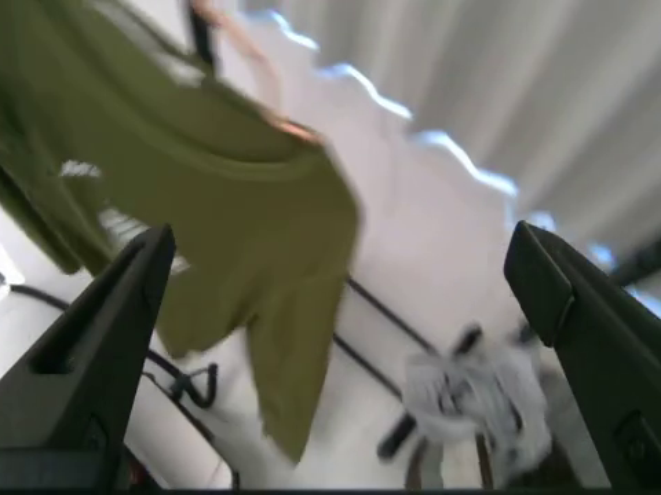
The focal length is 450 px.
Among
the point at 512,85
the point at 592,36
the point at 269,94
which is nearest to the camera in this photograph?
the point at 592,36

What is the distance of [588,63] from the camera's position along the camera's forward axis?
0.998 meters

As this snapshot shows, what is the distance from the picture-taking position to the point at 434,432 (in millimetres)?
684

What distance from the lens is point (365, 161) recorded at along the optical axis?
1.412 metres

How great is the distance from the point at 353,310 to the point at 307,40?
1036mm

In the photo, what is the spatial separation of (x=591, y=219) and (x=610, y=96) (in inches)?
13.26

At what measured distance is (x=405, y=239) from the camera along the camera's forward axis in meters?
1.298

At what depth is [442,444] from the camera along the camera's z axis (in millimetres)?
717

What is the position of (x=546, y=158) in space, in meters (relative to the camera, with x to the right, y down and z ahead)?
(0.574, -0.237, 1.208)

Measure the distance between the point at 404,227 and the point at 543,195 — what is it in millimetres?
378

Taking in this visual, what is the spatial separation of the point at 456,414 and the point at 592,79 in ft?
2.720

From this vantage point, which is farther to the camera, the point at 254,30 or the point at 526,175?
the point at 254,30

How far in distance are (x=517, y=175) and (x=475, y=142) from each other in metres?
0.157

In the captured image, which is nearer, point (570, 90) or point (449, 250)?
point (570, 90)

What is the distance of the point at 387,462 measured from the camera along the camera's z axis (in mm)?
1015

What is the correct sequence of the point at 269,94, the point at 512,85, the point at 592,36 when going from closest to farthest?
the point at 592,36 → the point at 512,85 → the point at 269,94

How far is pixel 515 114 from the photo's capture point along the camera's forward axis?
1.201m

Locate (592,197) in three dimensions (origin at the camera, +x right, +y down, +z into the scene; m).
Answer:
(0.665, -0.128, 1.154)

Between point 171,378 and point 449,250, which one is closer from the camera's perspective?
point 171,378

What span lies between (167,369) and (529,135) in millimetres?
1119

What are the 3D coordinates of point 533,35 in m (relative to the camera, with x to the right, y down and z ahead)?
(0.469, -0.493, 1.042)

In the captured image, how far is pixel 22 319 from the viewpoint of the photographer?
1052mm

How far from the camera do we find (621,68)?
94.2 cm
